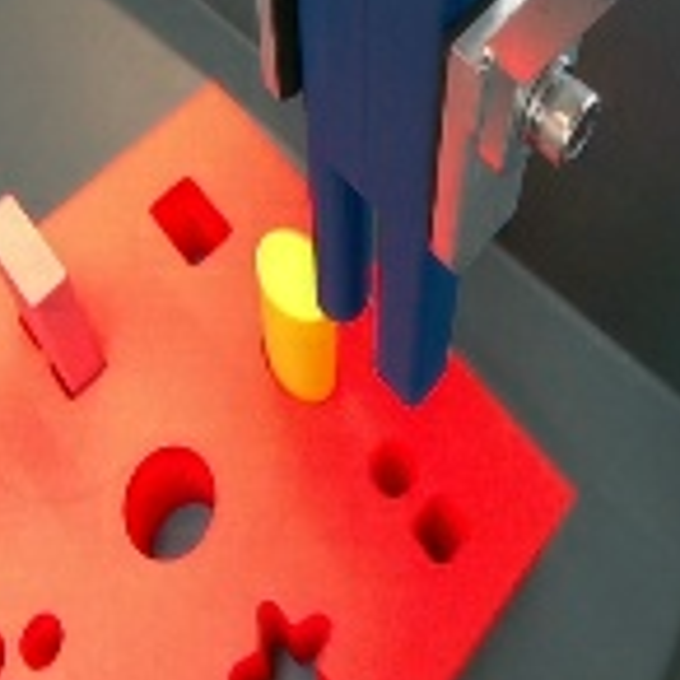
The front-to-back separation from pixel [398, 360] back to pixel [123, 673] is 8 cm.
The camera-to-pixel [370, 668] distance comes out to 26 cm.
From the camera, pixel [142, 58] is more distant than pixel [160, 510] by 12 cm.
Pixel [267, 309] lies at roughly 27 cm from the camera.
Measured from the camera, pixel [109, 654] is 26 cm away.
